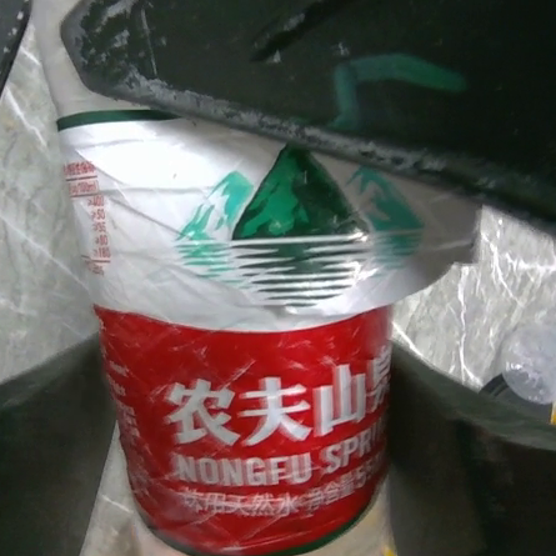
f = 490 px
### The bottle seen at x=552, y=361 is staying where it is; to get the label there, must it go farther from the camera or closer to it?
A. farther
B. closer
A. farther

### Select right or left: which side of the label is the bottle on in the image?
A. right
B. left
A. right

